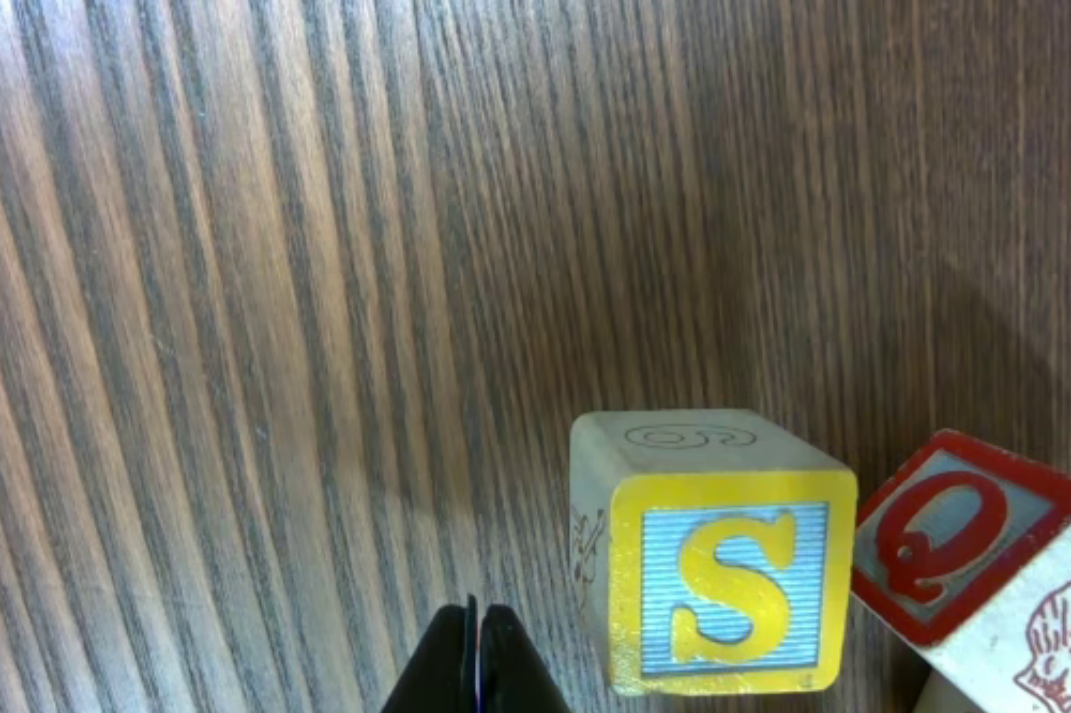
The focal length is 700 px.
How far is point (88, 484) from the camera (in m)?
0.110
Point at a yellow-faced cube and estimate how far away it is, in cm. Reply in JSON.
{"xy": [710, 499], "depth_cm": 8.1}
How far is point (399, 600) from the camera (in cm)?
11.5
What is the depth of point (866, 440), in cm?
11.1
